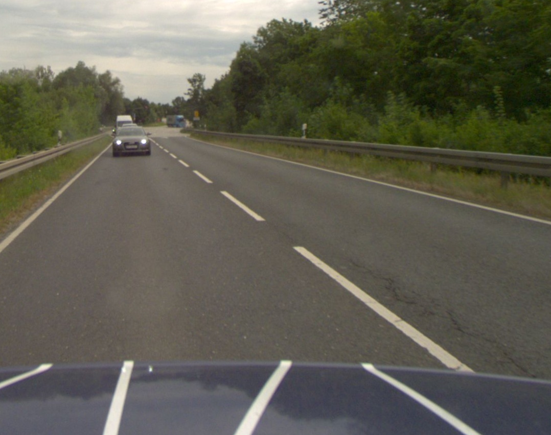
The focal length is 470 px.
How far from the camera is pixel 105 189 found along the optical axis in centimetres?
1101

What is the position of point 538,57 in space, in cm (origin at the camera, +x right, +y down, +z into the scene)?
(1023, -671, 2236)

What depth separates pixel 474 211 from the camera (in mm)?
9252

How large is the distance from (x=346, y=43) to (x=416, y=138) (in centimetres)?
1741

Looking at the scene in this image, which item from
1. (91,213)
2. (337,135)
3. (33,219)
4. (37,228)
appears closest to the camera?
(37,228)

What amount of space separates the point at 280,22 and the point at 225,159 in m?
33.4

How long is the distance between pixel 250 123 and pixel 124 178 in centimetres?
1935

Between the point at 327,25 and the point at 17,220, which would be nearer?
the point at 17,220

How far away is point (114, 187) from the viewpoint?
1148 cm

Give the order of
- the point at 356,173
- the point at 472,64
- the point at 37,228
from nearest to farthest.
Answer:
1. the point at 37,228
2. the point at 356,173
3. the point at 472,64

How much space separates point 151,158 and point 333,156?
27.6 ft

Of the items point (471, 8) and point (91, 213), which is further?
point (471, 8)

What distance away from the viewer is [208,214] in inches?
330

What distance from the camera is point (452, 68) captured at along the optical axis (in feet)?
74.4

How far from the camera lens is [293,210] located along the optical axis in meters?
8.94

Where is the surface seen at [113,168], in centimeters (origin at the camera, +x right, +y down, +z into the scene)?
(-591, -165, 1642)

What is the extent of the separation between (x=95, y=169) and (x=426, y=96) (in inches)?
692

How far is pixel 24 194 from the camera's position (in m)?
8.85

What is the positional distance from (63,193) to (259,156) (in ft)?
37.3

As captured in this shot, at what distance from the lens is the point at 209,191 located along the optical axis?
11016 millimetres

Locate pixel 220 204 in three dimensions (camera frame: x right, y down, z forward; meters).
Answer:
(-1.11, -0.23, 9.33)

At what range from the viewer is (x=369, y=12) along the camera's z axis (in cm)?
3666

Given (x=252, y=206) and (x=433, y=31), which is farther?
(x=433, y=31)
